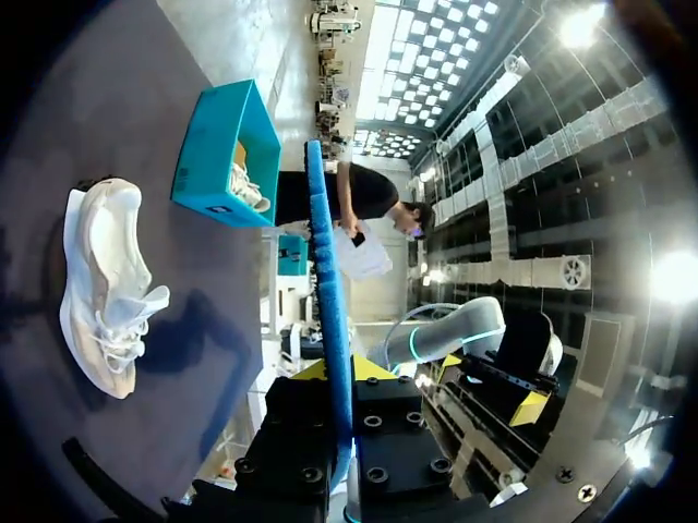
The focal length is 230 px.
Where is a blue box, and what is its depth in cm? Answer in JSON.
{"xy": [291, 245], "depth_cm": 157.6}
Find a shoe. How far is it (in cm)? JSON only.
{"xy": [243, 187], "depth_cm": 53.0}
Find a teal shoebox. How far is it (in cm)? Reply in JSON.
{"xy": [231, 113], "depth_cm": 35.8}
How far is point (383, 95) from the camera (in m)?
6.684
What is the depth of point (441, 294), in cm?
776.8
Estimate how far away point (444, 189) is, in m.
7.886
